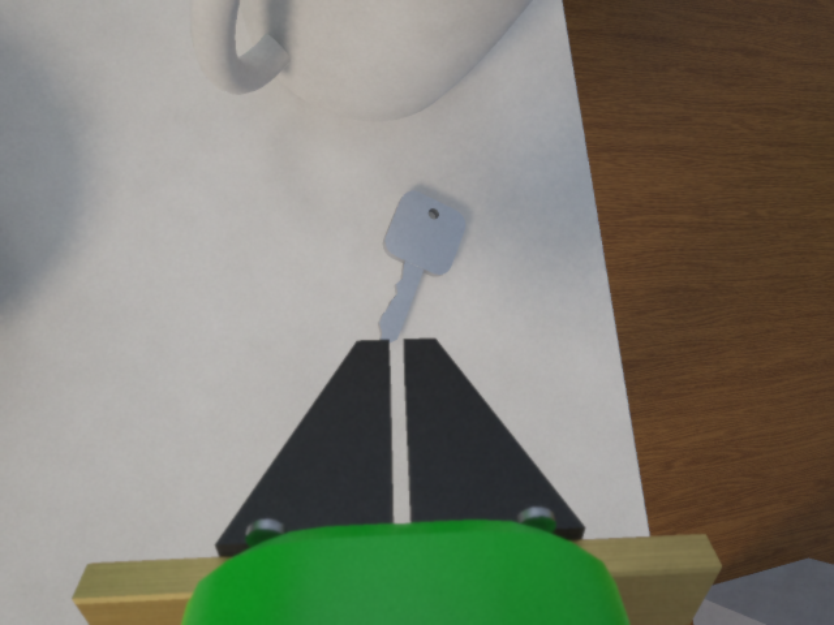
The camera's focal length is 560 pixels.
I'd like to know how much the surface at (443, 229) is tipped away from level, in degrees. around 0°
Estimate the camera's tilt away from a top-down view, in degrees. around 20°
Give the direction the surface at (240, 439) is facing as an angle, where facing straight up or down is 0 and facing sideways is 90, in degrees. around 0°
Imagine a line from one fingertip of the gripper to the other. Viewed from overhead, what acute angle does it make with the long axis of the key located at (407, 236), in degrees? around 67°
